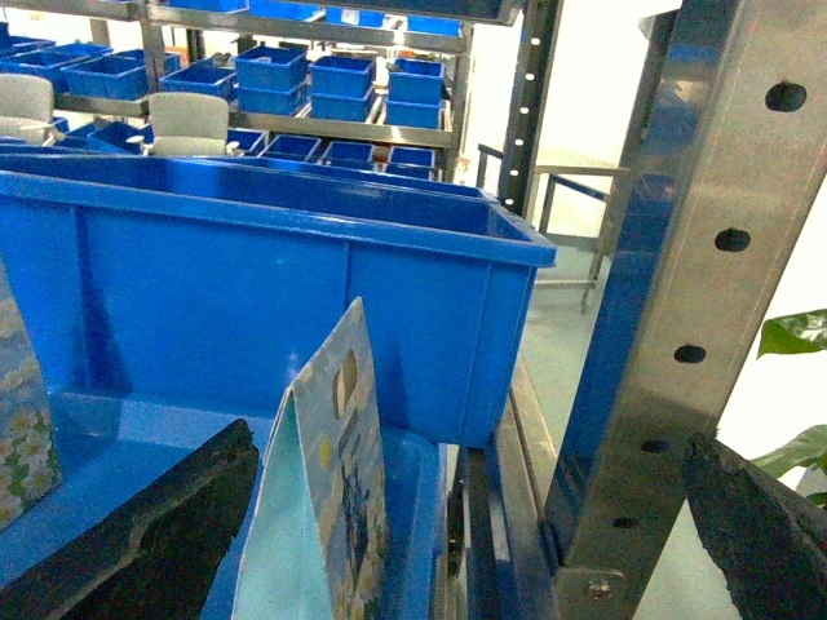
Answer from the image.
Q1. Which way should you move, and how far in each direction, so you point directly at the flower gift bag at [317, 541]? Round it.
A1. To center the flower gift bag at [317, 541] on the tool axis, the gripper moves 5 cm to the left and 9 cm down.

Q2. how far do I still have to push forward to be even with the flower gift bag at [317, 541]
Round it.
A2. The fingertips would draw level with the flower gift bag at [317, 541] after a forward move of 4 cm.

